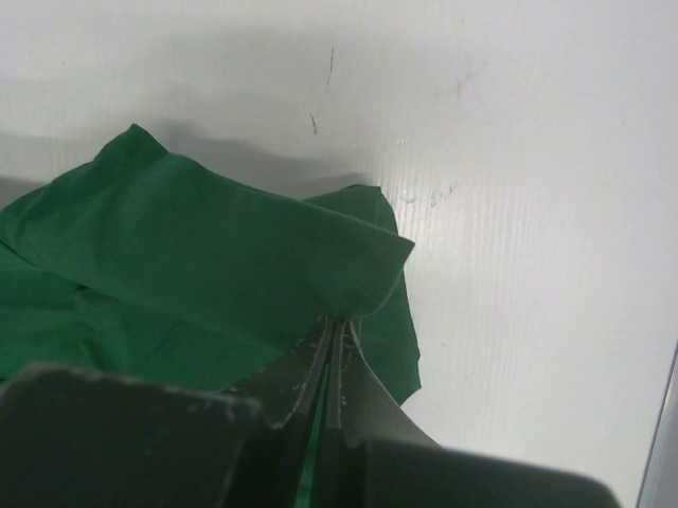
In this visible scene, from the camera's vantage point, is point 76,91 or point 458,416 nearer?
point 76,91

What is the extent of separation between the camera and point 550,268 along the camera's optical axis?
362 millimetres

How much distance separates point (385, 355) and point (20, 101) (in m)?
0.327

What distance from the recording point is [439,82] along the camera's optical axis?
0.315 metres

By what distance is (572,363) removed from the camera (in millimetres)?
389

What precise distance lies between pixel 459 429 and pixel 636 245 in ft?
0.787

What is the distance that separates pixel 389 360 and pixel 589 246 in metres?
0.216

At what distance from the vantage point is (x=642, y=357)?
38.8cm

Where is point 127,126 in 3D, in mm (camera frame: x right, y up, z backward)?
(-148, 104, -295)

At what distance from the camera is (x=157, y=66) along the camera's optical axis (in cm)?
28.9

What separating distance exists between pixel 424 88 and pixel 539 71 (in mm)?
100

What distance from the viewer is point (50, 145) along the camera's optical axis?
292 mm

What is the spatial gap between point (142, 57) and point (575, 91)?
34.5cm

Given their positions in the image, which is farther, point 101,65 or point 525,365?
point 525,365

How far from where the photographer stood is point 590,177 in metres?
0.348

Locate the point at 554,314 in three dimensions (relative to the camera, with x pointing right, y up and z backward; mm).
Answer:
(212, -44, -374)

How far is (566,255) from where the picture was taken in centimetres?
36.1

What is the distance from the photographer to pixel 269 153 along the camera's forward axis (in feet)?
1.022

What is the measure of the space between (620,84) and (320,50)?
0.259 metres

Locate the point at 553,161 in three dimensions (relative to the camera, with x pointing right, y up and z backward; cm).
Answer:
(19.4, 9.2, -34.0)
